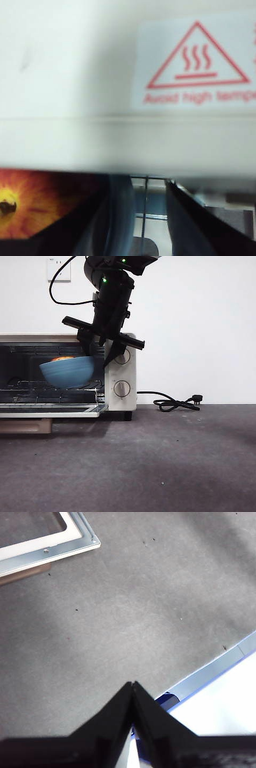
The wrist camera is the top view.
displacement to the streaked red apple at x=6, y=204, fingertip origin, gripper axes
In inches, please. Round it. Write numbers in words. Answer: Three inches left, zero inches down and zero inches forward.
